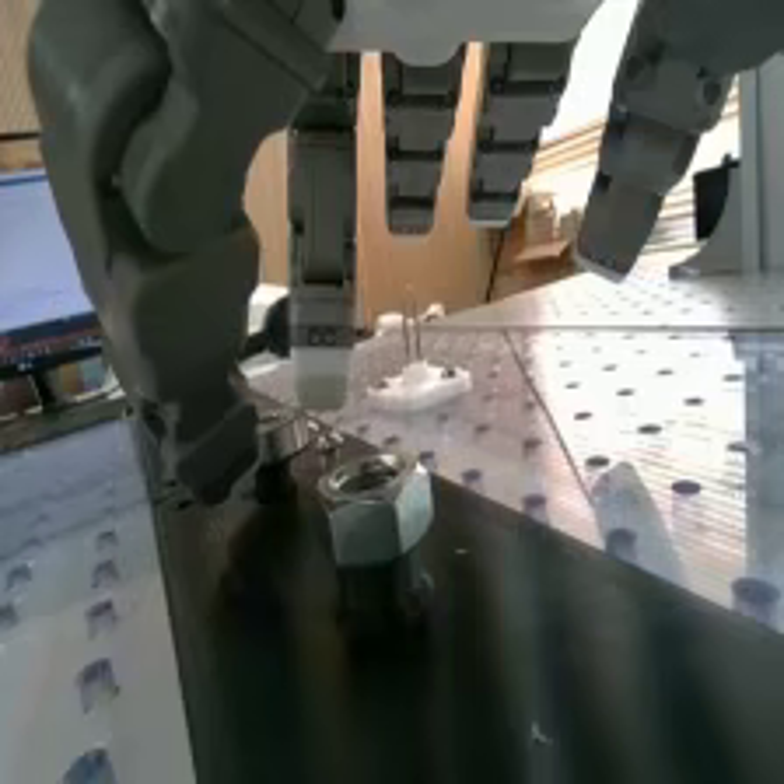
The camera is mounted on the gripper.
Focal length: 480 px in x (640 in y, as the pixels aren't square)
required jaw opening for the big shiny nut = 2 centimeters
